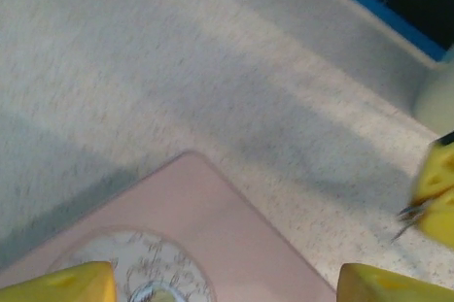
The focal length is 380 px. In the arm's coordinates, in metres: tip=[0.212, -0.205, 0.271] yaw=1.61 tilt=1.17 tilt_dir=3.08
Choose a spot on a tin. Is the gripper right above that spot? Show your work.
Tin: pixel (229, 242)
Going straight down, the gripper lands: below the picture
Offset right in the picture: about 0.042 m
Offset up in the picture: about 0.089 m
Picture right, in the arm's axes = (cos(yaw), sin(yaw)) = (cos(1.61), sin(1.61)) = (-0.039, 0.999)
Picture up, in the arm's axes = (-sin(yaw), cos(yaw)) = (-0.999, -0.039)
Move = offset right * picture right + offset up * picture up = 0.042 * (-0.039, 0.999) + 0.089 * (-0.999, -0.039) = (-0.091, 0.038) m
Target = tip + move = (0.212, -0.205) + (-0.091, 0.038) = (0.121, -0.167) m
Length of the move = sqrt((-0.091)^2 + 0.038^2) = 0.099 m
Lined up (within 0.02 m)? 0.099 >= 0.02, so no
